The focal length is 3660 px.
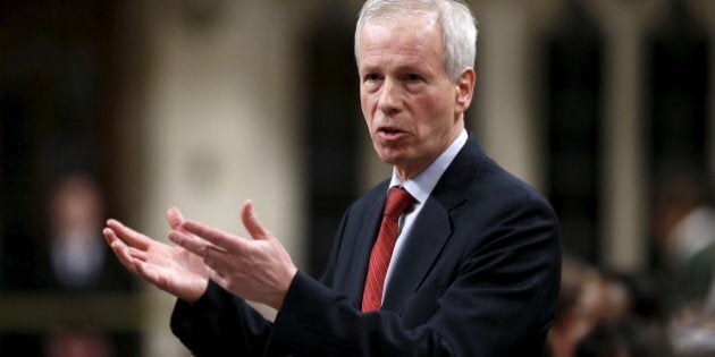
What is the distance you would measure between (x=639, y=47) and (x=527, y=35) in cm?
81

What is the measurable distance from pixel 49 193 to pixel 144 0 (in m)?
1.65

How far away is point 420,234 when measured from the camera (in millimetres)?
6867

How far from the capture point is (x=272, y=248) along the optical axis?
6.20m

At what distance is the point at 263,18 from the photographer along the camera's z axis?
24953 millimetres

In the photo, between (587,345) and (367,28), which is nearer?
(367,28)

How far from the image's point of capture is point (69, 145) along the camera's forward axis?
24531 mm

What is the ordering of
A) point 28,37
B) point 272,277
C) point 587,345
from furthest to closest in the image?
point 28,37 → point 587,345 → point 272,277

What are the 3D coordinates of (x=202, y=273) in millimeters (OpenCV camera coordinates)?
(-286, 176, 6773)

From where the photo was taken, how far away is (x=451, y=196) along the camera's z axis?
692 cm

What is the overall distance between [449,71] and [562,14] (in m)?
19.1

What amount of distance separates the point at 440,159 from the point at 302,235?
717 inches

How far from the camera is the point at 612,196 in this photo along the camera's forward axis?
1014 inches

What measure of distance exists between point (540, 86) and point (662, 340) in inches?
624

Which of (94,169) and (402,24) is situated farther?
(94,169)

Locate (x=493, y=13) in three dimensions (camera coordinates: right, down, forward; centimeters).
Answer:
(94, -115, 2545)

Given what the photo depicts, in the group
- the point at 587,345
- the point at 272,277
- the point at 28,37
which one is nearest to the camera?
the point at 272,277

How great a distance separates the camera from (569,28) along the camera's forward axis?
84.9 feet

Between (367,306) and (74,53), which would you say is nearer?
(367,306)

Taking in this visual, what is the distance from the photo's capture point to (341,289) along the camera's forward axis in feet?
23.8

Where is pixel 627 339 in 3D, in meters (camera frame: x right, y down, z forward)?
(0.69, 0.42, 9.45)

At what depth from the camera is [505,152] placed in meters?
25.5

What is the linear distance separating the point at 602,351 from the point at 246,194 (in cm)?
1557
